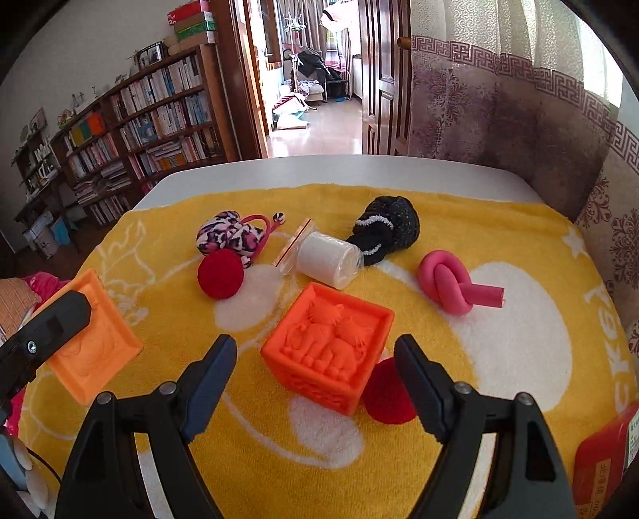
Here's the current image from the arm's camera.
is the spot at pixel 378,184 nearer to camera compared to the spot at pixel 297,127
yes
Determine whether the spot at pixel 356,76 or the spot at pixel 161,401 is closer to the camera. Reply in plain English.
The spot at pixel 161,401, I think.
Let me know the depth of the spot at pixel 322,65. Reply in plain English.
3.00 metres from the camera.
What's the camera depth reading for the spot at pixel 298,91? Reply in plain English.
It's 3.00 metres away.
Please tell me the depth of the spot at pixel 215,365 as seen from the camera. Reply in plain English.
0.09 metres.
